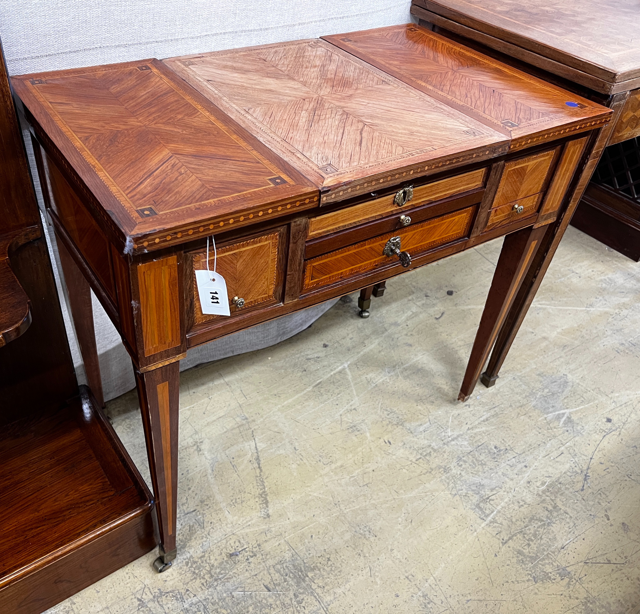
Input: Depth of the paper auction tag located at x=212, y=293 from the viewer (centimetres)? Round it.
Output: 133 centimetres
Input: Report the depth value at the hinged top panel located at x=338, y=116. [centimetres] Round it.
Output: 146 centimetres
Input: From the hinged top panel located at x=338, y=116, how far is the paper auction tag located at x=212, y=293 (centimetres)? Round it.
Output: 35 centimetres
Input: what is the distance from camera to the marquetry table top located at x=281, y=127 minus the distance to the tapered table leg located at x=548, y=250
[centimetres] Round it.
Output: -40 centimetres
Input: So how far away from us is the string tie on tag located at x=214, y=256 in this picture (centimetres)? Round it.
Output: 129 centimetres
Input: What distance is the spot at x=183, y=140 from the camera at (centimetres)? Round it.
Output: 136 centimetres
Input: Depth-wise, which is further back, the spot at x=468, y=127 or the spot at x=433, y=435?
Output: the spot at x=433, y=435
